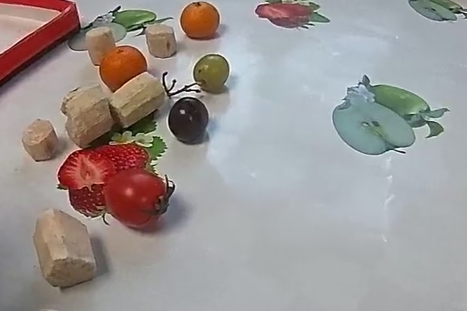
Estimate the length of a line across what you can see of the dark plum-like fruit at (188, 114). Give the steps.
True size ≈ 2.8 cm
Opposite edges: (188, 98), (188, 143)
Size in the image = 143 - 98 = 45 px
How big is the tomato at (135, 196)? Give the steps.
True size ≈ 3.0 cm
Opposite edges: (123, 223), (148, 171)
Size in the image = √((148 - 123)² + (223 - 171)²) = 58 px
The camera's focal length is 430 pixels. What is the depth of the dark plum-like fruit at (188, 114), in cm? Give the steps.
Depth = focal length · true size / size in the image = 430 · 2.8 / 45 = 26.8 cm
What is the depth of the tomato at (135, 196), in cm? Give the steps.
Depth = focal length · true size / size in the image = 430 · 3.0 / 58 = 22.2 cm
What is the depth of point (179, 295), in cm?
20.6
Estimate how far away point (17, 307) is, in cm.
19.4
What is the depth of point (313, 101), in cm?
31.1
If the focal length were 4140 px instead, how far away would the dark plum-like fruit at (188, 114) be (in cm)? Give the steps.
Depth = focal length · true size / size in the image = 4140 · 2.8 / 45 = 257.6 cm
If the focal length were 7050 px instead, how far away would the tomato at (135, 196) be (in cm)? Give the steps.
Depth = focal length · true size / size in the image = 7050 · 3.0 / 58 = 364.7 cm
